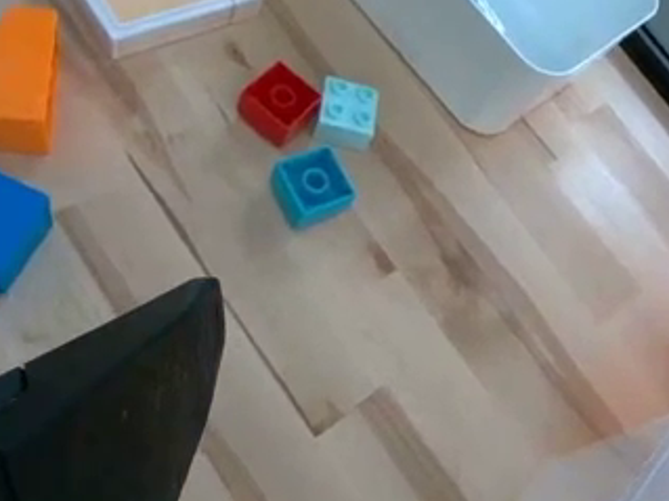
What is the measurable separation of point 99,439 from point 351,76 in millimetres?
360

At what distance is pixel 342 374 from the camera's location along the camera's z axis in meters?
0.34

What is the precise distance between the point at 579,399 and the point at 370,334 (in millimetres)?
126

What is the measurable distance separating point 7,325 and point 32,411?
0.27m

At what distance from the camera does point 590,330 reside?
15.48 inches

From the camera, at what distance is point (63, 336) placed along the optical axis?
12.51 inches

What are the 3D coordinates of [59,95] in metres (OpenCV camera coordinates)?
(-0.137, -0.079, 0.358)

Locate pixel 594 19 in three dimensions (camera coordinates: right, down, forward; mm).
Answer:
(177, -157, 438)

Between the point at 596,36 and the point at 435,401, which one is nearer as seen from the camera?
the point at 435,401

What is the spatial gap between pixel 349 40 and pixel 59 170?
7.30 inches

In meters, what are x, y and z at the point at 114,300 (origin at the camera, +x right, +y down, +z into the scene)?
(-0.099, 0.022, 0.329)

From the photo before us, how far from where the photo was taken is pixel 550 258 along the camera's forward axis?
0.40 m

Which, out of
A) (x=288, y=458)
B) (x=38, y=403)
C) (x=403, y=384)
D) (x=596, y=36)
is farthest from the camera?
(x=596, y=36)

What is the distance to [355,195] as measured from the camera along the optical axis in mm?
355

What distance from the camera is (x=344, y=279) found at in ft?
1.19

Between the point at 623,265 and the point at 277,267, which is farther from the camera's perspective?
the point at 623,265

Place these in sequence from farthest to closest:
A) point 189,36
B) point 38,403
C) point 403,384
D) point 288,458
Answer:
point 189,36 → point 403,384 → point 288,458 → point 38,403

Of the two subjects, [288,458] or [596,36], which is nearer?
[288,458]

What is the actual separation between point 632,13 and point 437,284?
8.64 inches

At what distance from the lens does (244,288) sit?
0.35m

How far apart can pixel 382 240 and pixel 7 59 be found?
0.20 meters

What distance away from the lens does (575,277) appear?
0.40 m

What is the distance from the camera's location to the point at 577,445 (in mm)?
364
